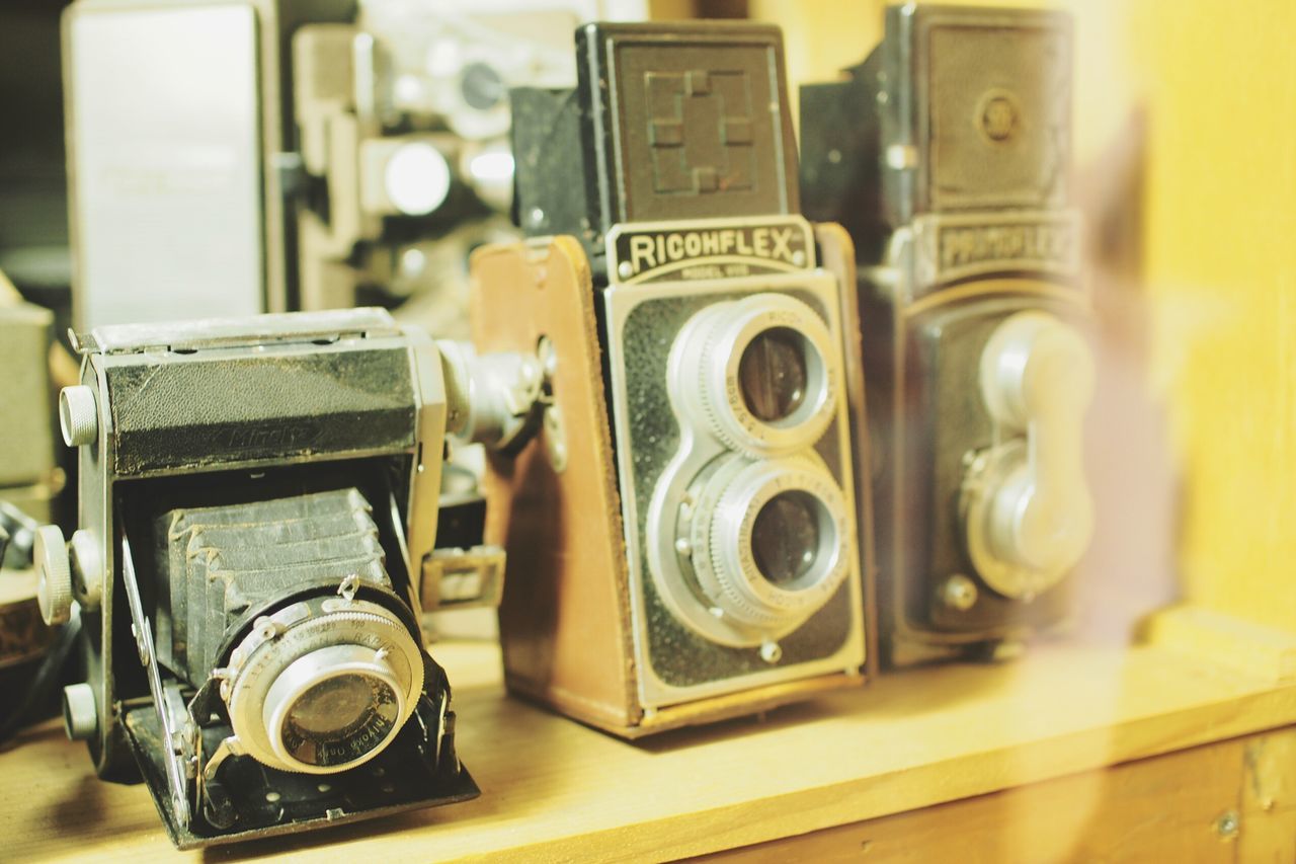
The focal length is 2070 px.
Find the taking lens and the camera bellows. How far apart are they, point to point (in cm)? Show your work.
Taking lens: at (340, 719), depth ≈ 48.4 cm
Camera bellows: at (253, 564), depth ≈ 49.8 cm
Gap across the image ≈ 4.2 cm
Depth gap = 49.8 - 48.4 = 1.4 cm
Distance = √(gap across the image² + depth gap²) = √(4.2² + 1.4²) = 4.4 cm
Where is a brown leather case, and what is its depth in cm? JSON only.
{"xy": [587, 506], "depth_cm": 55.5}
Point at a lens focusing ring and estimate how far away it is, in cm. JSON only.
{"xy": [313, 665], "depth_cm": 47.4}
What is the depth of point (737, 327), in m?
0.55
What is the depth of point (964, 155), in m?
0.62
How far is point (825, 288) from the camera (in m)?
0.58
